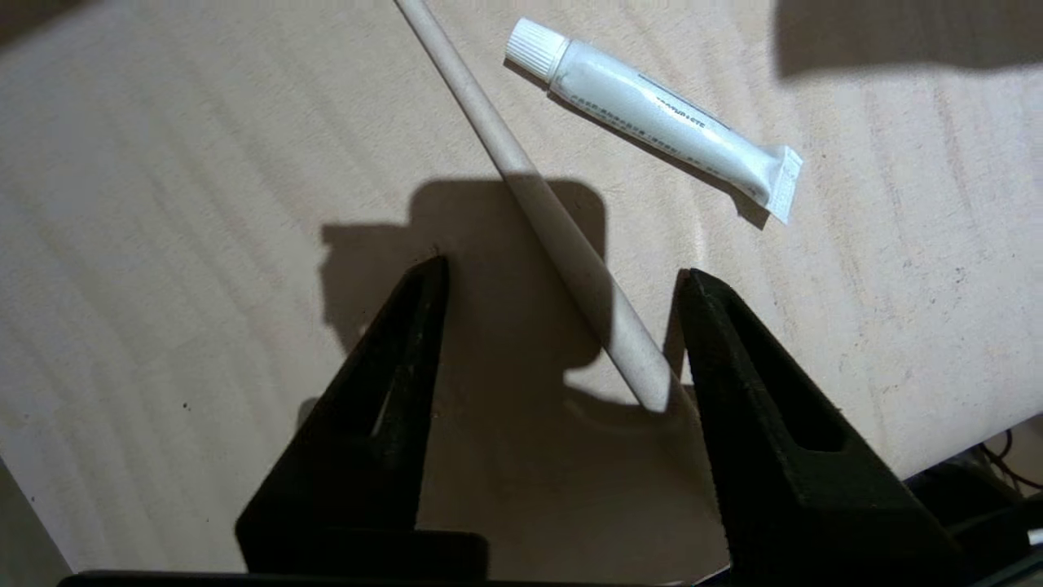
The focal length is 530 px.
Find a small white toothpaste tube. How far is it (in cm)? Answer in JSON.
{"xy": [599, 84], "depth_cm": 10.5}
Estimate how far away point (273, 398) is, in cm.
12.4
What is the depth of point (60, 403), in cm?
12.2
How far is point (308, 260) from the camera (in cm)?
11.9
